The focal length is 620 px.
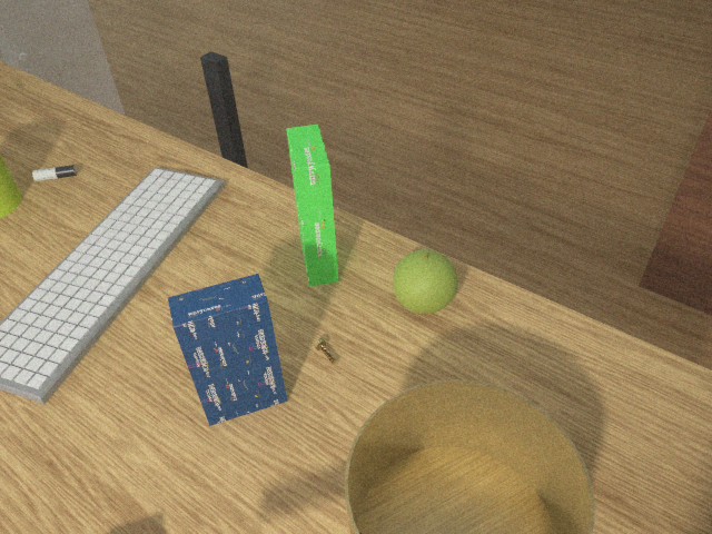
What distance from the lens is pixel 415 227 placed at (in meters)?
2.153

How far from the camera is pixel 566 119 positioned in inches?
103.26

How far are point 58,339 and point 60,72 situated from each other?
1.914 m

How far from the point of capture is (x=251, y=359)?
24.77 inches

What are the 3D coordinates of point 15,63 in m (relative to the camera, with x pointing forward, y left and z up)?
(2.352, 1.301, 0.775)

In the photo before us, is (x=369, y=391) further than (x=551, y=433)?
Yes

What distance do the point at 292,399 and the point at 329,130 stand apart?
2.059 metres

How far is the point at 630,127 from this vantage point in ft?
8.407

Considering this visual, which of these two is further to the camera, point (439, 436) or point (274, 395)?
point (274, 395)

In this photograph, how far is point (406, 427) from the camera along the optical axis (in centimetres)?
60.5

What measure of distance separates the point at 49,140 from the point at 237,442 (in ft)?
2.454

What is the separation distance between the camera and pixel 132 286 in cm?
82.0

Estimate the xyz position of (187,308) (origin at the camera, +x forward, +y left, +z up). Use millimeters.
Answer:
(577, 158, -39)

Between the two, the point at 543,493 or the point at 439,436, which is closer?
the point at 543,493

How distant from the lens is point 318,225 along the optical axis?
2.483ft

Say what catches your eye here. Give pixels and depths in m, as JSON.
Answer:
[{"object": "box", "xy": [314, 203], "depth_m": 0.732}, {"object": "keyboard", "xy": [97, 282], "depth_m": 0.824}, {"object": "battery", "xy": [55, 172], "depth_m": 1.016}]

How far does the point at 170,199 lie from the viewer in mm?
948

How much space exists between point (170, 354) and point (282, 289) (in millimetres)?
165
